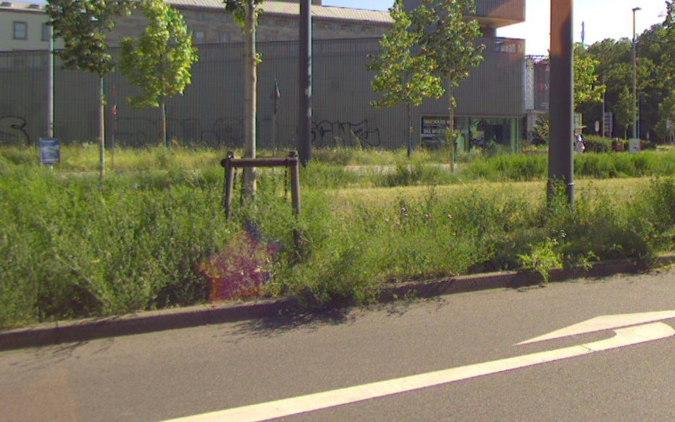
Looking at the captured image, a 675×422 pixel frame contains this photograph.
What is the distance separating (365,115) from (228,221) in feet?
118

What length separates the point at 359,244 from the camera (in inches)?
238

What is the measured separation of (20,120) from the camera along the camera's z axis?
117 feet

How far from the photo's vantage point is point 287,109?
4001 centimetres

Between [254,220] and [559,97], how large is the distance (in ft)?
17.8

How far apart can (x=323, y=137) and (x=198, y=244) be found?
115ft

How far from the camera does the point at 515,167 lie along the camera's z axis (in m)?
19.4

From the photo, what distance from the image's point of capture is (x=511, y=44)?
1755 inches

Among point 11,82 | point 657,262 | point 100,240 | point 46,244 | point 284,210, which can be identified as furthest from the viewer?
point 11,82

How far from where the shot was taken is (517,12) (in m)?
44.6

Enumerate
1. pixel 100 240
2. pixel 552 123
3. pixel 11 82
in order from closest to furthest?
pixel 100 240 < pixel 552 123 < pixel 11 82

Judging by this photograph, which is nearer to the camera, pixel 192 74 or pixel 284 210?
pixel 284 210

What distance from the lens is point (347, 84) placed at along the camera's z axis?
135 ft

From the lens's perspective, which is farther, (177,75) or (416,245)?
(177,75)

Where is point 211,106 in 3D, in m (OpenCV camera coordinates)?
(-6.52, -5.30, 38.66)

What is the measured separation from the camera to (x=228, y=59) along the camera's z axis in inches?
1522

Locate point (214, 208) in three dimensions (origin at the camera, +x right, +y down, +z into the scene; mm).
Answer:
(-1039, -37, 6405)

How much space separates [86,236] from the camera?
6075mm

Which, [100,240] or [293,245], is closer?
[100,240]

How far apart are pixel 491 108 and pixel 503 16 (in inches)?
248

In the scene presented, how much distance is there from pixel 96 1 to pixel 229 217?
40.3 feet

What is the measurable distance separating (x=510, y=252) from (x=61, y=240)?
4033 mm

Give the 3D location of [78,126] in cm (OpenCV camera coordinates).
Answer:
(-1245, -400, 3653)
